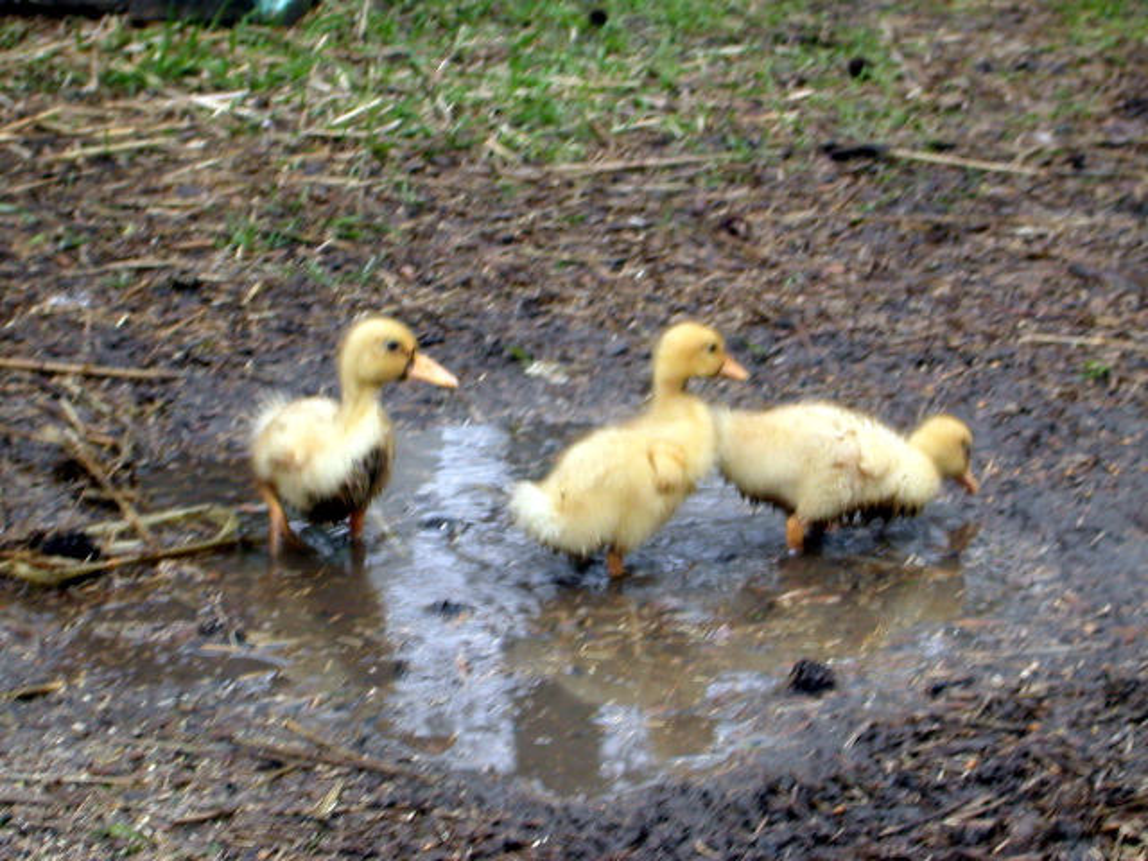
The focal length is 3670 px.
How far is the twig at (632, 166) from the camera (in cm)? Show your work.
Opposite edges: (511, 175), (732, 158)
Actual size: about 22.9 cm
Apparent size = sqrt((732 - 511)^2 + (175 - 158)^2) = 222 px
Distance from the camera = focal length * actual size / apparent size = 3670 * 22.9 / 222 = 378.6 cm
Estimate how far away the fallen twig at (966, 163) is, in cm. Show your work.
Opposite edges: (887, 152), (1044, 173)
Actual size: about 16.5 cm
Apparent size = sqrt((1044 - 887)^2 + (173 - 152)^2) = 158 px
Distance from the camera = focal length * actual size / apparent size = 3670 * 16.5 / 158 = 383.3 cm
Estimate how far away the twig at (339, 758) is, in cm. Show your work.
Opposite edges: (234, 745), (412, 771)
Actual size: about 12.6 cm
Apparent size = sqrt((412 - 234)^2 + (771 - 745)^2) = 180 px
Distance from the camera = focal length * actual size / apparent size = 3670 * 12.6 / 180 = 256.9 cm
